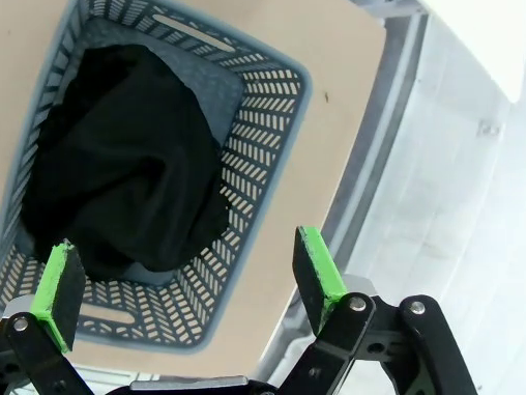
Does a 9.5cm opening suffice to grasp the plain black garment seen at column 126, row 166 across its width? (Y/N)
N.
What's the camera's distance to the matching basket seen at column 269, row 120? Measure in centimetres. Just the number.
37.2
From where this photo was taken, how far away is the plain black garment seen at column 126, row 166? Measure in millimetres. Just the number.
309
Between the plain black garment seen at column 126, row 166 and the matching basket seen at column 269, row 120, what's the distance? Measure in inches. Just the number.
5.9
